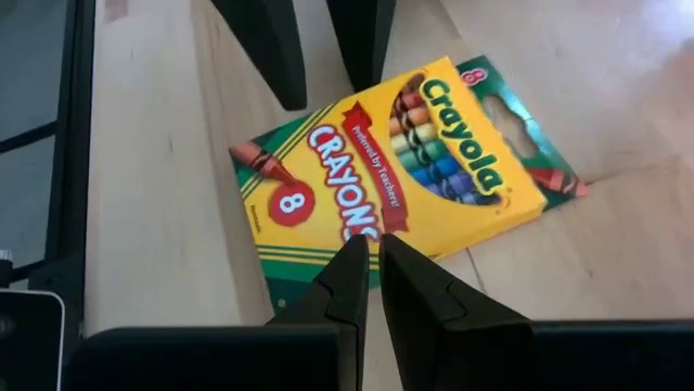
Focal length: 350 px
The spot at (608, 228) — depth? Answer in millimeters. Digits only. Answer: 115
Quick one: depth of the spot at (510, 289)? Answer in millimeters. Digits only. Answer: 114
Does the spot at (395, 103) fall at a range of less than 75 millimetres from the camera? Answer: no
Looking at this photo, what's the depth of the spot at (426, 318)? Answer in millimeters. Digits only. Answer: 64
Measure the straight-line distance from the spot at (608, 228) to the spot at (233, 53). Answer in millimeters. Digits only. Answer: 176
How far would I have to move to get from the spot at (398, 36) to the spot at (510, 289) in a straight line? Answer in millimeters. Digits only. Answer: 117
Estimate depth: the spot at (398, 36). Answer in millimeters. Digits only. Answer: 162
